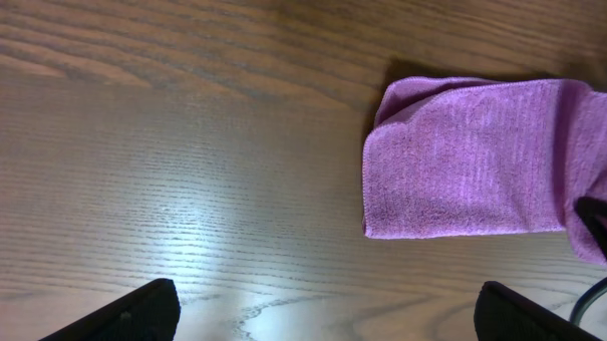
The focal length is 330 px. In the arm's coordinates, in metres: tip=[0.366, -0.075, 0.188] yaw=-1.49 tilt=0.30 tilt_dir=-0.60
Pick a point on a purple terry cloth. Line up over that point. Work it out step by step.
Purple terry cloth: pixel (487, 150)
Going straight down, the gripper lands at: (279, 170)
Offset right in the picture ≈ 0.191 m
Offset up in the picture ≈ 0.016 m
Picture right, in the arm's axes = (cos(yaw), sin(yaw)) = (cos(-1.49), sin(-1.49)) = (0.081, -0.997)
Picture up, in the arm's axes = (-sin(yaw), cos(yaw)) = (0.997, 0.081)
Move = offset right × picture right + offset up × picture up = 0.191 × (0.081, -0.997) + 0.016 × (0.997, 0.081) = (0.031, -0.189) m
Goal = tip + move = (0.366, -0.075) + (0.031, -0.189) = (0.397, -0.264) m
Length of the move = √(0.031² + (-0.189)²) = 0.192 m
Lined up before moving (within 0.02 m)? 0.192 ≥ 0.02, so no
